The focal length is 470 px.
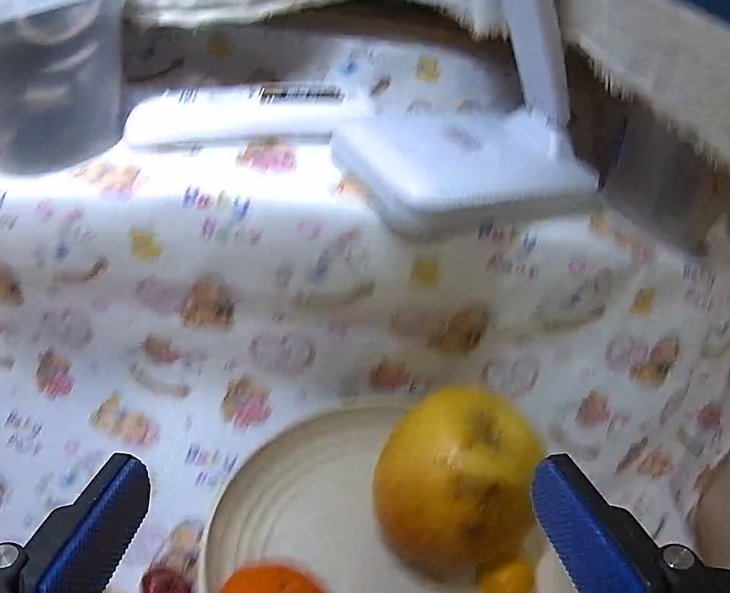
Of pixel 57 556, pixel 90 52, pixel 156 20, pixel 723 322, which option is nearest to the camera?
pixel 57 556

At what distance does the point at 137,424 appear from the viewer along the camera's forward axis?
0.820 ft

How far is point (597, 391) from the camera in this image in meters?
0.25

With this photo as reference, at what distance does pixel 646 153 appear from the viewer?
0.702 feet

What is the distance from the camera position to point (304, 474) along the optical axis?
0.785 ft

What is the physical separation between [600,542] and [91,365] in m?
0.28

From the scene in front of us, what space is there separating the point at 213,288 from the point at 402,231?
0.10 meters

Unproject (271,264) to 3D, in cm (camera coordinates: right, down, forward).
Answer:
(-4.2, -1.5, 20.9)

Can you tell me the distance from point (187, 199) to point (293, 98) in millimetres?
86

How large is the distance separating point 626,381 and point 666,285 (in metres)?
0.06

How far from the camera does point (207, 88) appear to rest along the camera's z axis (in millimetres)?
253

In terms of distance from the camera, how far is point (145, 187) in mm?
189

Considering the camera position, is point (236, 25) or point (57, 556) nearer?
point (57, 556)

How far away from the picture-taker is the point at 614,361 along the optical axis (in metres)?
0.24

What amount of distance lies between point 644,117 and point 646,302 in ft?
0.34

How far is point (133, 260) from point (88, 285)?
0.04 meters

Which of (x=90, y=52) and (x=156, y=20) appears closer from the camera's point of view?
(x=90, y=52)

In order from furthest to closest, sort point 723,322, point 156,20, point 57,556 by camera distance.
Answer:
point 723,322 > point 156,20 > point 57,556

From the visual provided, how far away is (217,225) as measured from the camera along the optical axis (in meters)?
0.20

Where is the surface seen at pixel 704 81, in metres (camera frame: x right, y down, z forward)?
(0.132, -0.085, 0.129)

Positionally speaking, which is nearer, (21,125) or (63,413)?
(21,125)

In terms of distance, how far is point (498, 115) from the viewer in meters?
0.26

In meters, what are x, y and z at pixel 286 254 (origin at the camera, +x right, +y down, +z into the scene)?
(-0.035, -0.019, 0.205)
